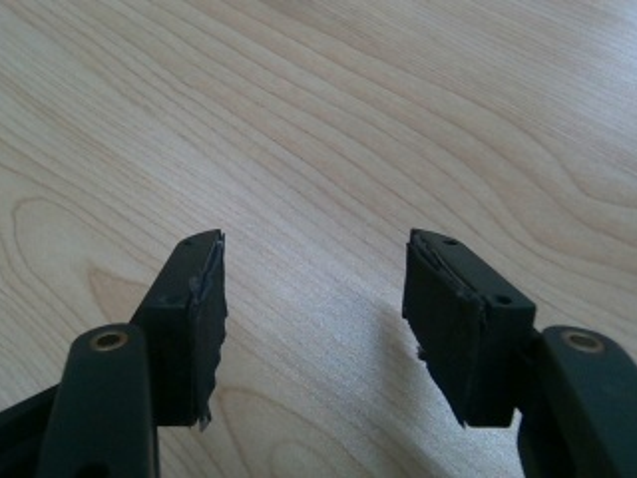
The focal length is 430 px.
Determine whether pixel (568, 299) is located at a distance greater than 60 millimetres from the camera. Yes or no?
Yes

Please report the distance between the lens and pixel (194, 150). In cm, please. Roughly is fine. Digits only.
15

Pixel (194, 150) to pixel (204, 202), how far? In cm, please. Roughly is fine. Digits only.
2

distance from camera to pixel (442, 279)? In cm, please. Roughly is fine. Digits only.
8

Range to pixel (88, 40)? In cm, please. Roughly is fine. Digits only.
18

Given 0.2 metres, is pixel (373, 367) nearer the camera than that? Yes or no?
Yes

